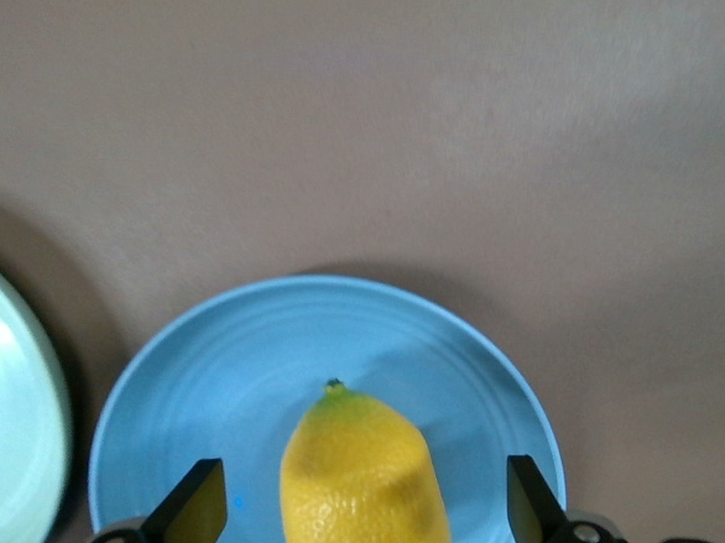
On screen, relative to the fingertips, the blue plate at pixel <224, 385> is higher.
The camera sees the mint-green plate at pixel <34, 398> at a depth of 208 mm.
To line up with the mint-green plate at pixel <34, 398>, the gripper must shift left.
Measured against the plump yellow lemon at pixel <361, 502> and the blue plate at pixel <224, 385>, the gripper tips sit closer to the plump yellow lemon.
